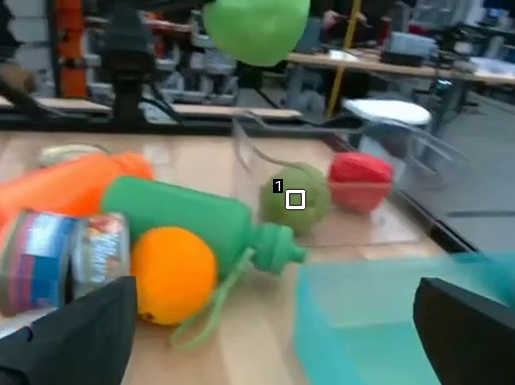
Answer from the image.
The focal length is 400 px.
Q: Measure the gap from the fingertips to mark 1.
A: 31.3 cm
